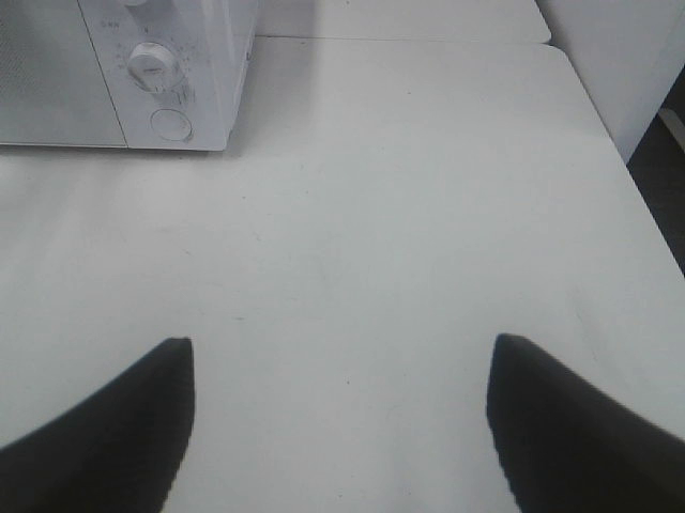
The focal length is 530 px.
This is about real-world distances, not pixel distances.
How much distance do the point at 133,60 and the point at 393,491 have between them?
0.366 metres

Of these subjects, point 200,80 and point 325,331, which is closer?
point 325,331

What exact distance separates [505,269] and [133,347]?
0.300m

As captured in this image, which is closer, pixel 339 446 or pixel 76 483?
pixel 76 483

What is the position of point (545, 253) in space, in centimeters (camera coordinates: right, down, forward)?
(17.5, 1.6, 46.3)

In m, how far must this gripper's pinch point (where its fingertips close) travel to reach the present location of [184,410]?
0.034

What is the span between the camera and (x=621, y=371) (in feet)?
1.286

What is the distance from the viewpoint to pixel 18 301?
415 mm

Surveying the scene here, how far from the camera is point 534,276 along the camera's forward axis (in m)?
0.447

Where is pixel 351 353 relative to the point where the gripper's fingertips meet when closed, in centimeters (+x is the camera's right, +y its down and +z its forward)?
(0.7, 5.6, 27.4)

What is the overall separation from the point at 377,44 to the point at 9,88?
413 mm

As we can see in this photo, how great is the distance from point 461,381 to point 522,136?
30.0 centimetres

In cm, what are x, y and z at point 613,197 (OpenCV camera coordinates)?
(25.8, -3.7, 51.2)

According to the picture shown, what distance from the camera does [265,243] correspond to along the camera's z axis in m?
0.460

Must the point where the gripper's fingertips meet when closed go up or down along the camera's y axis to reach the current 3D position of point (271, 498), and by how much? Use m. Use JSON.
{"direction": "down", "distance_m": 0.129}

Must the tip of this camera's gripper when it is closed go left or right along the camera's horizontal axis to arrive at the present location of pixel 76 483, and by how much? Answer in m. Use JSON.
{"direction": "left", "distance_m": 0.033}

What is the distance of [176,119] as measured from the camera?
484 millimetres

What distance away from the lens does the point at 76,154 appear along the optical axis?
0.527 m

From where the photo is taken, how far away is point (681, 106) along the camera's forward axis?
2032 millimetres

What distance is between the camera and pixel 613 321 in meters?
0.420

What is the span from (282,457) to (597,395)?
291mm

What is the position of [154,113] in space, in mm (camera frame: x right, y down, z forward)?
(-167, -109, 480)

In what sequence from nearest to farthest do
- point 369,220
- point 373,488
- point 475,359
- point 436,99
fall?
point 373,488
point 475,359
point 369,220
point 436,99

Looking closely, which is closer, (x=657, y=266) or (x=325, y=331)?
(x=325, y=331)

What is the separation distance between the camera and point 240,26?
56.0 cm

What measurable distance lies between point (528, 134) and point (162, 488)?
54.7 centimetres

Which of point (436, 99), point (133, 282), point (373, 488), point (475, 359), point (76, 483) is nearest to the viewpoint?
point (76, 483)
